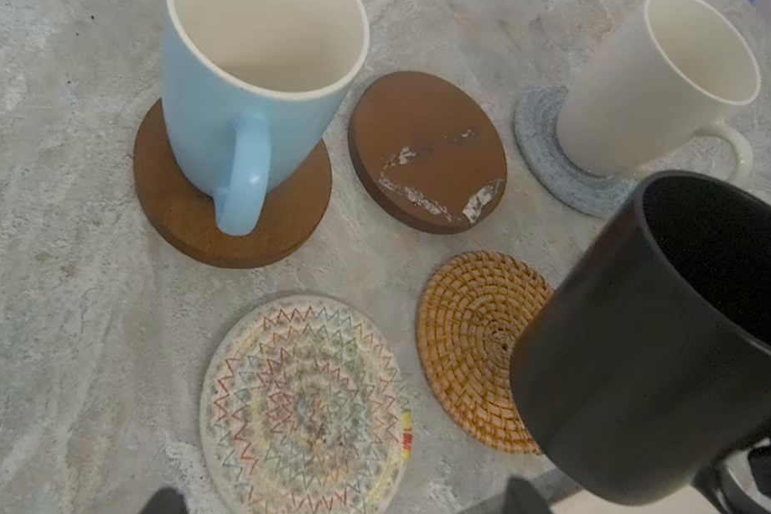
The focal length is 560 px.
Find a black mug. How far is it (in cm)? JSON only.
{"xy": [691, 340], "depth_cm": 17.1}
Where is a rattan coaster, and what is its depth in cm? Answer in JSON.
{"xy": [473, 348], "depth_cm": 31.3}
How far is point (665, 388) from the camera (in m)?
0.18
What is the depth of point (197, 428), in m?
0.26
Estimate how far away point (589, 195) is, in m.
0.40
